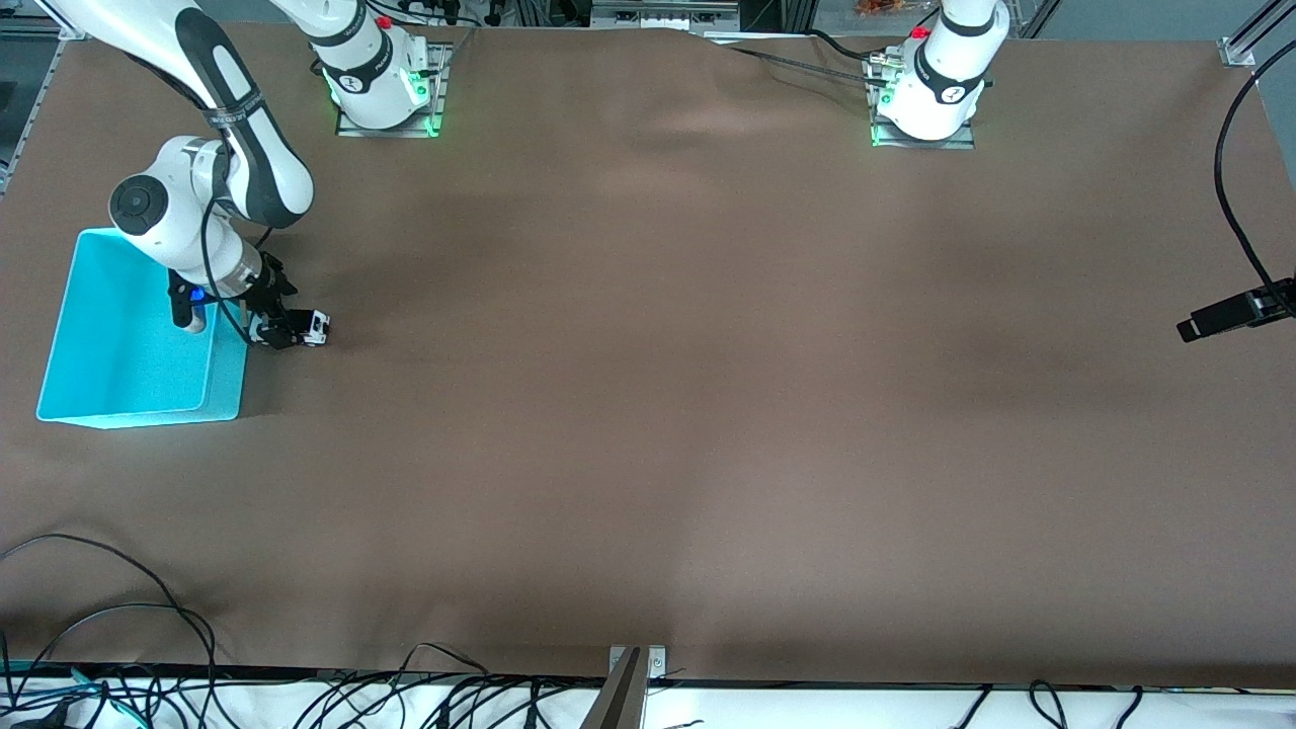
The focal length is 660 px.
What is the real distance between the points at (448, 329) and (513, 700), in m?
0.588
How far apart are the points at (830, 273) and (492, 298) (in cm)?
59.1
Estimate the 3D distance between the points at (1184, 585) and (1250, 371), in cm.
39.8
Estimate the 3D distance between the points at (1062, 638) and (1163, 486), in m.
0.303
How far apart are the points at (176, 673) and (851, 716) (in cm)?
97.8
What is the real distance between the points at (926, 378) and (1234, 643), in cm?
57.2
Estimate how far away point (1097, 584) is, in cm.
99.6
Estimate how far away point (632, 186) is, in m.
1.208
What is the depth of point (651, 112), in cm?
125.1
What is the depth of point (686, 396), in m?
1.087
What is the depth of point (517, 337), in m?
1.121
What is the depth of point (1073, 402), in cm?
108.5
